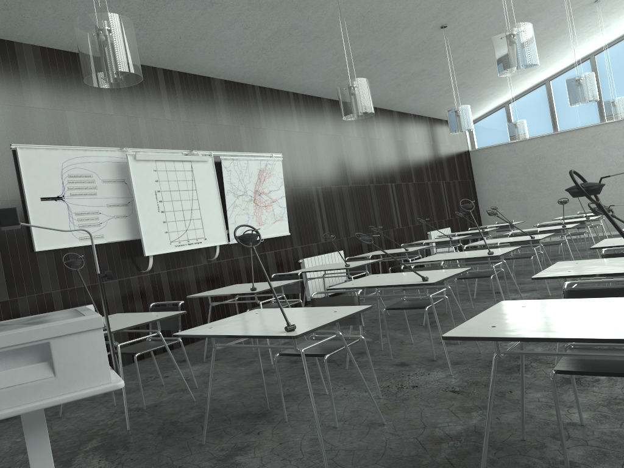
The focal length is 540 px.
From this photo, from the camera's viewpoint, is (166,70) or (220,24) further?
(166,70)

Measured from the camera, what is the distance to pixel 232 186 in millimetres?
6877

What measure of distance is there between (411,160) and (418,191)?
67 cm

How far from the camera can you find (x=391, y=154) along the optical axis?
35.0ft

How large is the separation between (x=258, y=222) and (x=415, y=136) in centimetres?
565

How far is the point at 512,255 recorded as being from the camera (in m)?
6.94

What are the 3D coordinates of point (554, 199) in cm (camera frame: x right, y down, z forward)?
(581, -82, 1293)

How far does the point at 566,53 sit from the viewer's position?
11.8 m

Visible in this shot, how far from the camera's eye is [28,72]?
516 centimetres

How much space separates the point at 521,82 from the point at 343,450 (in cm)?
1180

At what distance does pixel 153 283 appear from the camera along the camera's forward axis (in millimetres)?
5910

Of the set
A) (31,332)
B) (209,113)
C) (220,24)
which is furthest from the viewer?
(209,113)

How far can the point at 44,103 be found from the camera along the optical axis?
17.2 ft

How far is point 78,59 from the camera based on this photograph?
560cm

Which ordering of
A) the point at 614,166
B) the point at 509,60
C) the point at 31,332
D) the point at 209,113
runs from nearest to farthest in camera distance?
1. the point at 31,332
2. the point at 509,60
3. the point at 209,113
4. the point at 614,166

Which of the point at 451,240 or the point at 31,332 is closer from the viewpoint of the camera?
the point at 31,332

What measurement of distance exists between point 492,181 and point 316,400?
11429 millimetres

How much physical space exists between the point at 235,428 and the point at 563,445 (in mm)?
1862

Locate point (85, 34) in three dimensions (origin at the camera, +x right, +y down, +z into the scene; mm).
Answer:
(-1398, -1229, 3329)

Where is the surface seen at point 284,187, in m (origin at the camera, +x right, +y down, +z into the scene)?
(-0.40, -0.67, 7.91)

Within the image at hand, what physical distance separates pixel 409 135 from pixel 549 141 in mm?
3875

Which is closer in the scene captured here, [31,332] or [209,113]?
[31,332]

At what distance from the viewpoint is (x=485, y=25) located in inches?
347
